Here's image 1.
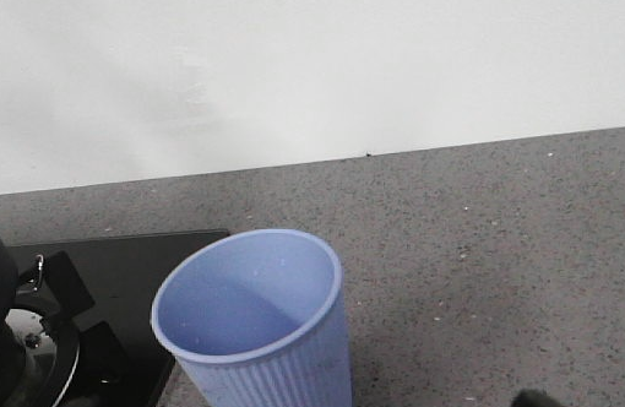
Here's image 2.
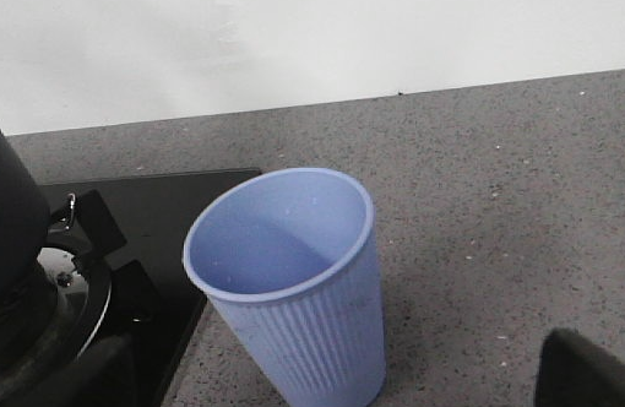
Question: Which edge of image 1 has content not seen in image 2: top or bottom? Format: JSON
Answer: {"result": "top"}

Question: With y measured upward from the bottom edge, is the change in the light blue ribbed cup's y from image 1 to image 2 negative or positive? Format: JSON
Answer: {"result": "positive"}

